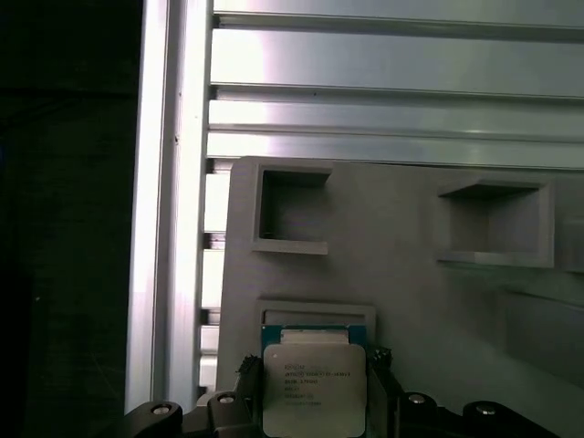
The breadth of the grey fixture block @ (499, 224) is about 4.8 cm.
